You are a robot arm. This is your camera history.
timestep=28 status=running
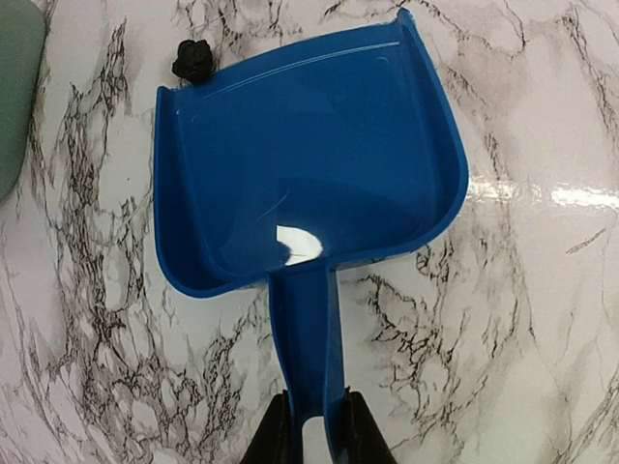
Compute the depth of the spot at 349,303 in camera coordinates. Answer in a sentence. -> The depth is 14.2 cm.
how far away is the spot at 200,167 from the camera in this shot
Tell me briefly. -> Maybe 13.8 cm.
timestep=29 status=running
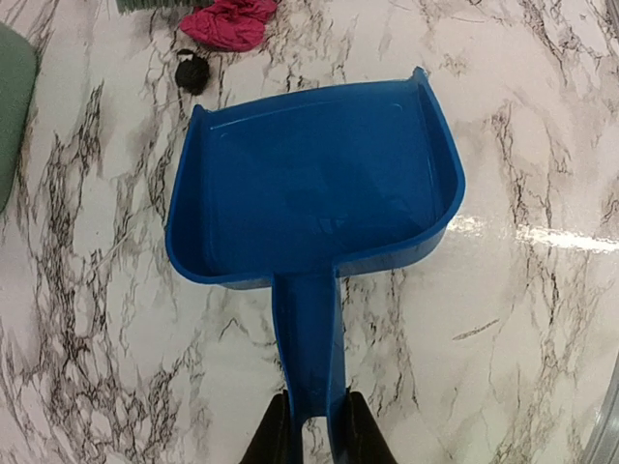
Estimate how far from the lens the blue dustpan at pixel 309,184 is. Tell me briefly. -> Depth: 13.5 cm.
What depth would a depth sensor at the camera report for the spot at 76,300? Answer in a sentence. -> I'd say 18.6 cm.
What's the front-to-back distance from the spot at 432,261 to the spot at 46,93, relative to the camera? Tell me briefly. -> By about 3.0 cm.
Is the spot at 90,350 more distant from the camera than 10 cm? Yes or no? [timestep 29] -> Yes
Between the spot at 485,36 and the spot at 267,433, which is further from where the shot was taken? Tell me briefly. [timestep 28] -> the spot at 485,36
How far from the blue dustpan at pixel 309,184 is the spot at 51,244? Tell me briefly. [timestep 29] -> Somewhere around 20.3 cm.
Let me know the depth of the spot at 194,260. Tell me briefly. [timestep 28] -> Maybe 12.6 cm.
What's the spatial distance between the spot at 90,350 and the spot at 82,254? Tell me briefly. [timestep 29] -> Straight line: 6.8 cm.
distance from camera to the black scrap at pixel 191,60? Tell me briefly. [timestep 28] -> Somewhere near 13.4 cm.
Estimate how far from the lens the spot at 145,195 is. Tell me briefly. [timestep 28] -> Looks like 15.6 cm.
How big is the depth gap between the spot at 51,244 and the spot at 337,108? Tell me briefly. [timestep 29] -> Something like 4.9 cm.
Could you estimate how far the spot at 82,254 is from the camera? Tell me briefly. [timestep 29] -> Maybe 18.5 cm.
